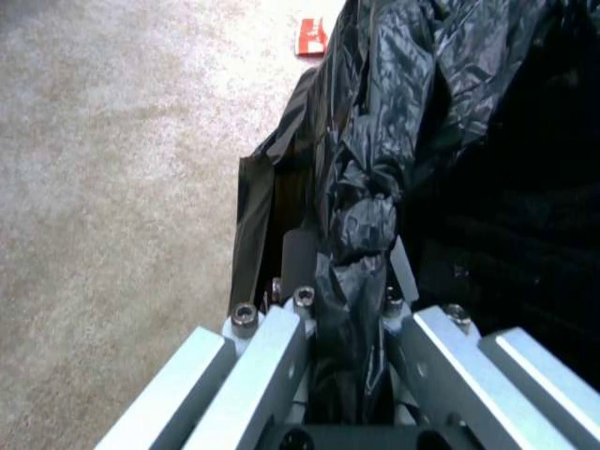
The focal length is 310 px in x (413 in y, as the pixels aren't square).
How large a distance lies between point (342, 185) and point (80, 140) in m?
0.542

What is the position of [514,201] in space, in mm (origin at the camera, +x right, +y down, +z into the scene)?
(131, -10, 183)

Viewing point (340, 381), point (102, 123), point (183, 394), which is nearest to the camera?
point (183, 394)

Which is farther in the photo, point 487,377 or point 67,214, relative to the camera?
point 67,214

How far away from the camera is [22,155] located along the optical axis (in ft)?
1.472

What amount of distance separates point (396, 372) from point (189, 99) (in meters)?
0.607

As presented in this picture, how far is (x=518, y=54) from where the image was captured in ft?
0.399

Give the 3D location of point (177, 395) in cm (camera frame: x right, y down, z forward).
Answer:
(-2.7, 2.9, 6.8)

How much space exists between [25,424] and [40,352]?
5.6 cm

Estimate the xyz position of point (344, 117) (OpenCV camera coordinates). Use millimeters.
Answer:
(17, -28, 109)

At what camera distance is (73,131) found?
19.40 inches

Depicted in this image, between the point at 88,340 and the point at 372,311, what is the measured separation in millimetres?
386

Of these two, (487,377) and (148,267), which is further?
(148,267)

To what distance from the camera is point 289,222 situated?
14.3 cm

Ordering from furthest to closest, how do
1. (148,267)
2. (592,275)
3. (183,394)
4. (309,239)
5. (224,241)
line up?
1. (224,241)
2. (148,267)
3. (592,275)
4. (309,239)
5. (183,394)

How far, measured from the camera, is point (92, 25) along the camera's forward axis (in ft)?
2.089

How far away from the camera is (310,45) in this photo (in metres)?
0.783

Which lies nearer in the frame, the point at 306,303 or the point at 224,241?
the point at 306,303

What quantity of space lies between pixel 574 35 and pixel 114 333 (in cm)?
44.8

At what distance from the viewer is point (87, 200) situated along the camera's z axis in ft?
1.445

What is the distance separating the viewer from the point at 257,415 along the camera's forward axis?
67 millimetres

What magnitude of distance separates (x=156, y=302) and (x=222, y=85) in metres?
0.393

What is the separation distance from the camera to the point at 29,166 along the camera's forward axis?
443 mm
